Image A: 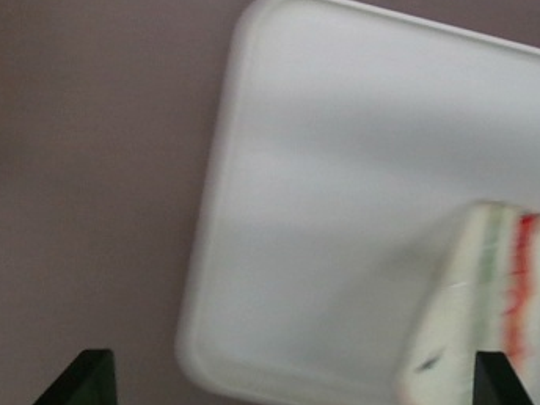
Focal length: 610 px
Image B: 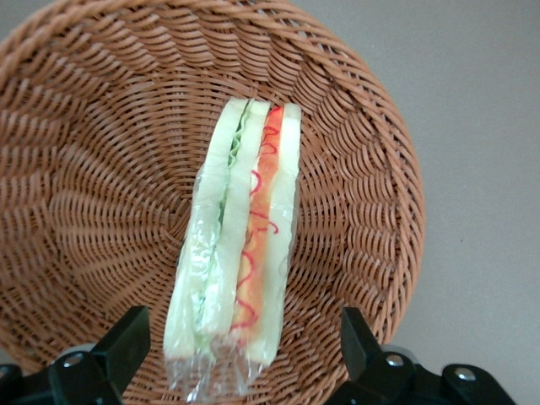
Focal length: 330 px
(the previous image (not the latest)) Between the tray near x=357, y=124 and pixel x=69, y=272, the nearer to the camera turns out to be the tray near x=357, y=124.
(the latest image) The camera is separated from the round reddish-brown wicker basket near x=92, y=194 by 23.5 centimeters.
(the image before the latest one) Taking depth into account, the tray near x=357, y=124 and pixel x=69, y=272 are 21.4 centimeters apart.
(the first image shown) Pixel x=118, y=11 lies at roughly 36.1 centimeters from the camera.
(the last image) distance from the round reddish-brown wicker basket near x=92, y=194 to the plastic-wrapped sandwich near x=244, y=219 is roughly 14.4 centimeters
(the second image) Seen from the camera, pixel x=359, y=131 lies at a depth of 19.7 centimeters.
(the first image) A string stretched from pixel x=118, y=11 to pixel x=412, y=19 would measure 17.0 centimeters.
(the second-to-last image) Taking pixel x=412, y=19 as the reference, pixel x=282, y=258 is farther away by 6.3 centimeters.
